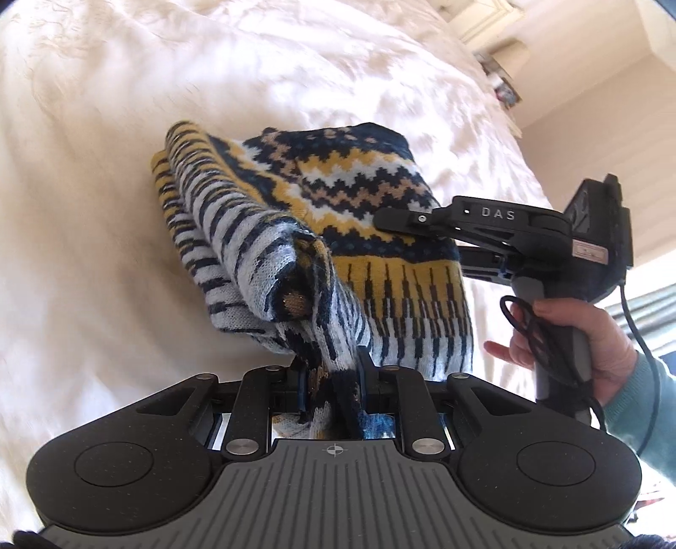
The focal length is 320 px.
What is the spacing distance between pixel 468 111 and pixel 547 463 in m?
0.92

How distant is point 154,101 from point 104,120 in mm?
46

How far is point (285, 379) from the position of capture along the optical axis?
0.10 metres

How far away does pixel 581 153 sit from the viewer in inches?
61.38

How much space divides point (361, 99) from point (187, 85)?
0.24 m

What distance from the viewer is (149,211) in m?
0.17

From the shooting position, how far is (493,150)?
72.7 cm

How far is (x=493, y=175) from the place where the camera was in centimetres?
63.0

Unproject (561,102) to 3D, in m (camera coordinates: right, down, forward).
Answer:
(1.702, -1.321, 1.570)

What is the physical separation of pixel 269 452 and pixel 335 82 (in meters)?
0.41

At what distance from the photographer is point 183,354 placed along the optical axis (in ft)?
0.54

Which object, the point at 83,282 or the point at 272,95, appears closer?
the point at 83,282

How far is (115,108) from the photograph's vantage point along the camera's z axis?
16.4 cm

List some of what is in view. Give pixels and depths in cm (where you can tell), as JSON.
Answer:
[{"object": "patterned knitted sweater", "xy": [366, 221]}, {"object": "cream bedspread", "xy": [105, 210], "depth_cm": 15.3}]

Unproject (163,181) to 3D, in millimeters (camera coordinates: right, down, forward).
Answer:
(-102, -59, 162)

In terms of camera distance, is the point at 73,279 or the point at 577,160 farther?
the point at 577,160

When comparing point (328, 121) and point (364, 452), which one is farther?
point (328, 121)

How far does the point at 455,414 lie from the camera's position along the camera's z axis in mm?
83
